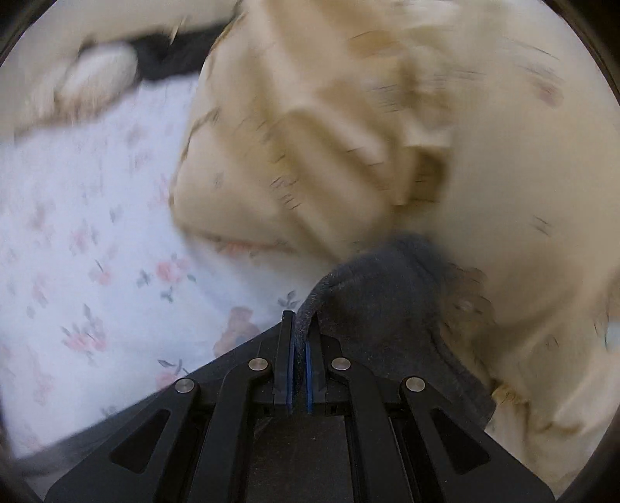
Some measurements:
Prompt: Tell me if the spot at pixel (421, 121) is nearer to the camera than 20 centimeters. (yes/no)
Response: yes

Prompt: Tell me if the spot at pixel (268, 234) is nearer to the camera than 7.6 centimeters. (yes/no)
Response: no

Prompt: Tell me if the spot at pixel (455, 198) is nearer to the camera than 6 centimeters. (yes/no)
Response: no

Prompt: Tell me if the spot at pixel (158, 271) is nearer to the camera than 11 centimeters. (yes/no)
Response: no

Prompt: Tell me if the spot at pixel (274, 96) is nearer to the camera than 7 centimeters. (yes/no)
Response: no

